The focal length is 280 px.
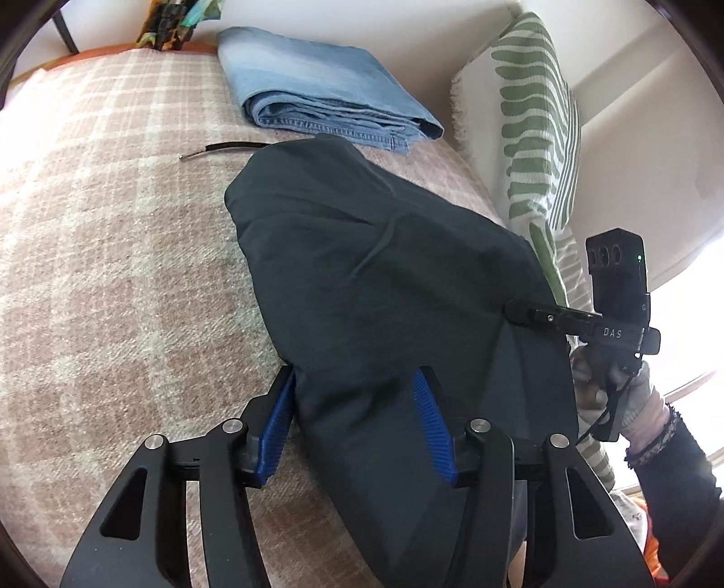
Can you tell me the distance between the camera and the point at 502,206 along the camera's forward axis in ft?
1.472

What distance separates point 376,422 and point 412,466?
2.8cm

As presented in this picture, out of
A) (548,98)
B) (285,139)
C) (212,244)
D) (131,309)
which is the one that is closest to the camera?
(131,309)

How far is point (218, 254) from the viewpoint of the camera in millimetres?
126

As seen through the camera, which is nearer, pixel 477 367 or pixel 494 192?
pixel 477 367

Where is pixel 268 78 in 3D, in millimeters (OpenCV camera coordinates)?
(-79, -198, 181)

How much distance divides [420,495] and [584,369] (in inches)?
8.33

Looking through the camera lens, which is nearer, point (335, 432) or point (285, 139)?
point (335, 432)

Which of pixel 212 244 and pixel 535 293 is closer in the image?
pixel 212 244

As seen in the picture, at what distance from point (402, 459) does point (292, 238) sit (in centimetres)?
11.4

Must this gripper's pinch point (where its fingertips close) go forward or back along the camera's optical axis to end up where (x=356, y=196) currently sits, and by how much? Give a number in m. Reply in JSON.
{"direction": "forward", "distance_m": 0.031}

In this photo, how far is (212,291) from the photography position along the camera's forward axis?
117mm

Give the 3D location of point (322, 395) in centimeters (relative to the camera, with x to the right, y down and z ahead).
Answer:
(-1.4, 4.0, 11.2)

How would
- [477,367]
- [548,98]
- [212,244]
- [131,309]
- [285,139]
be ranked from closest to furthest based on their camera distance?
[131,309] → [212,244] → [477,367] → [285,139] → [548,98]

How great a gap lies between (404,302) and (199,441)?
11.6 cm

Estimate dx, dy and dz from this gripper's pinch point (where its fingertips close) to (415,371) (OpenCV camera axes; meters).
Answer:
(0.029, 0.001, 0.004)

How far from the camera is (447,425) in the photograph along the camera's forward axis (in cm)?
7.8

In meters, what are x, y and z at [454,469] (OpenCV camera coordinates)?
(0.027, 0.047, 0.063)

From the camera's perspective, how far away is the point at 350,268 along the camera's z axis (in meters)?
0.134

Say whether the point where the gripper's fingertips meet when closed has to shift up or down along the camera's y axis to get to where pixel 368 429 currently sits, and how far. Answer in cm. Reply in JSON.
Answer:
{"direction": "down", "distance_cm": 2.2}

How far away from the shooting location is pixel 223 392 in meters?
0.101

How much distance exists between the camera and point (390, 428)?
4.62 inches

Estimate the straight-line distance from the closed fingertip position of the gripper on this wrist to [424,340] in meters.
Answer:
0.042

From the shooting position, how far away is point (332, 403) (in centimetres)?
11.2

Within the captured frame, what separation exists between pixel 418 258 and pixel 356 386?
0.287ft

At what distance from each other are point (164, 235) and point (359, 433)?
13.2 cm

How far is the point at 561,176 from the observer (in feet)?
1.870
